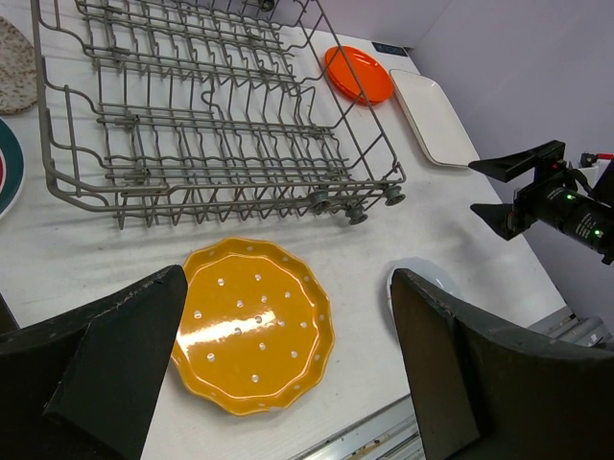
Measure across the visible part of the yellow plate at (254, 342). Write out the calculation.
Physical size ≈ 19.3 cm
Opposite edges: (244, 414), (266, 241)
Size in the image = √((266 - 244)² + (414 - 241)²) = 174 px
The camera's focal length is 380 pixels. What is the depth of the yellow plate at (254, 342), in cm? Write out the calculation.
Depth = focal length · physical size / size in the image = 380 · 19.3 / 174 = 42.1 cm
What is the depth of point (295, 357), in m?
0.42
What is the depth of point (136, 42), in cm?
54.4
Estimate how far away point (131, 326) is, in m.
0.10
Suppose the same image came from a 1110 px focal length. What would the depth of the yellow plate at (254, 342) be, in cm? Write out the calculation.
Depth = focal length · physical size / size in the image = 1110 · 19.3 / 174 = 123.1 cm
